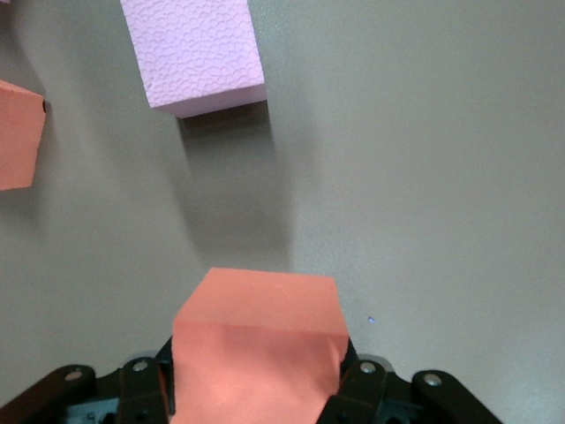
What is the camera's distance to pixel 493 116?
241mm

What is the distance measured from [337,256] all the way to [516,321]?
157 millimetres

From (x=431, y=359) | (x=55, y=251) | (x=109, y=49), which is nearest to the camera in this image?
(x=109, y=49)

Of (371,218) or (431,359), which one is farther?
(431,359)

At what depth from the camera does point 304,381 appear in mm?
117

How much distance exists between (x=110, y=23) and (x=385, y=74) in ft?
0.600

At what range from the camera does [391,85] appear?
233 mm

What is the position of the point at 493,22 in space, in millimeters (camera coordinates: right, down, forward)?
(140, -130, 229)

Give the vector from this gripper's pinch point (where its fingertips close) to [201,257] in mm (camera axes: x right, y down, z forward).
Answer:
(-51, -32, 85)

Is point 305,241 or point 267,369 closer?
point 267,369

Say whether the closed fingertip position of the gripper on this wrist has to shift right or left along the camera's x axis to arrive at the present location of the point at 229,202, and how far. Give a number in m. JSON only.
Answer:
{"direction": "left", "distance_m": 0.030}

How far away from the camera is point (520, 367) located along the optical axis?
11.01 inches

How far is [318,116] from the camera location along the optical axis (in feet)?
0.771

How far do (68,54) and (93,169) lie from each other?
7.4 cm

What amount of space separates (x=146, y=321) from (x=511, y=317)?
11.27 inches

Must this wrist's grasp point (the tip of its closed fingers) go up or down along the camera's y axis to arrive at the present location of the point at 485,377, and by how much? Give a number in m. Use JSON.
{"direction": "down", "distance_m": 0.071}

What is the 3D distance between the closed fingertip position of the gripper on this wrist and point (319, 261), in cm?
10.1

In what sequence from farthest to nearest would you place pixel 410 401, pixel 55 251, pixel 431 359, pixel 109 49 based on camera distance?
pixel 431 359 > pixel 55 251 > pixel 109 49 > pixel 410 401

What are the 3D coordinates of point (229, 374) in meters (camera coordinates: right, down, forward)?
(-0.019, 0.054, 0.117)

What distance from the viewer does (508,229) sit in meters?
0.257

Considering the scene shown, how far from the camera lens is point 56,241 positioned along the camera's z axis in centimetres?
24.2

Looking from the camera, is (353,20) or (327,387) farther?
(353,20)

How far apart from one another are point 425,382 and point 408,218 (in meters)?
0.162

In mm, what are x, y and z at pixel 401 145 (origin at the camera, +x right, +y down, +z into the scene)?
(82, -50, 241)

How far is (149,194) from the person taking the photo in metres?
0.239

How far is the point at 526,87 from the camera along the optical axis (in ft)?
0.780
